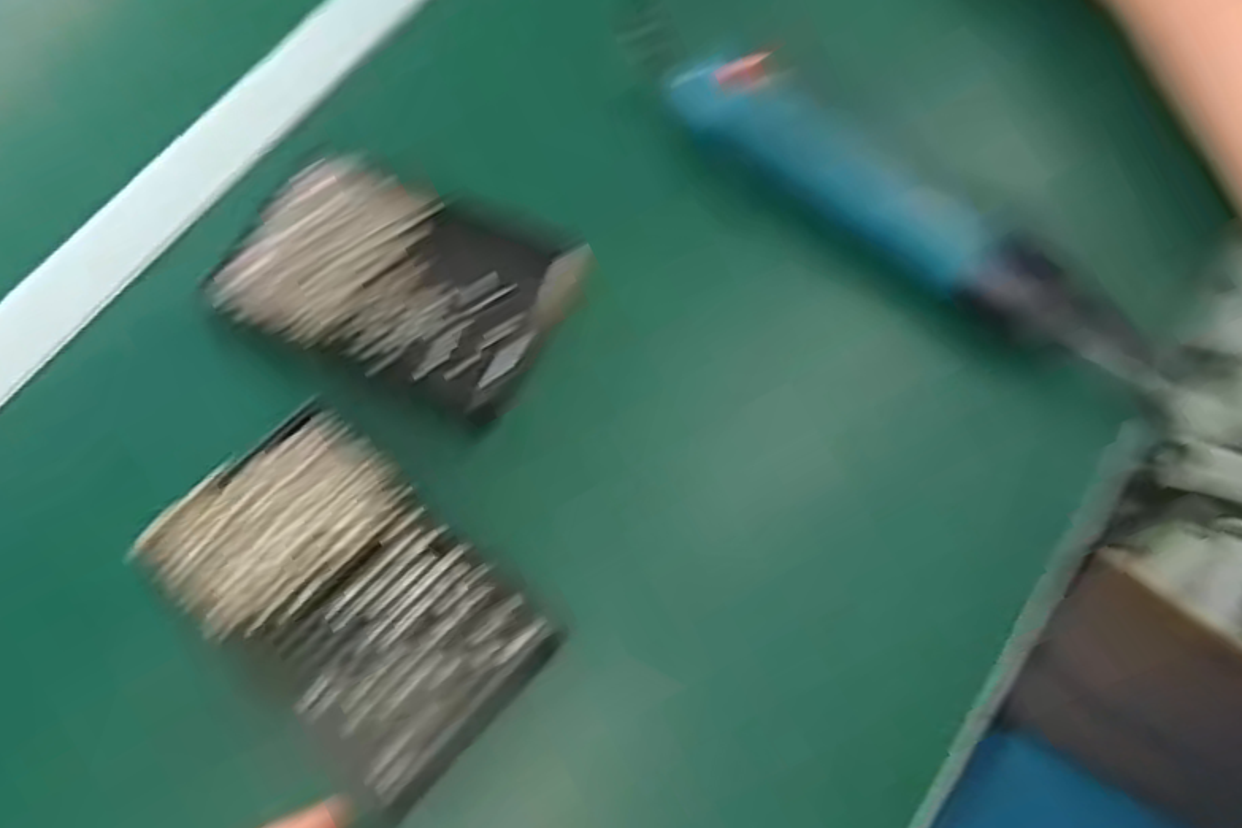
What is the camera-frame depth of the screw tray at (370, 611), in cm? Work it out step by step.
Opposite edges: (208, 473), (473, 738)
True size across the line of sight ≈ 13.9 cm
Apparent size = √((473 − 208)² + (738 − 473)²) = 375 px
Focal length ≈ 1030 px
Distance = focal length × true size / apparent size = 1030 × 13.9 / 375 = 38.2 cm
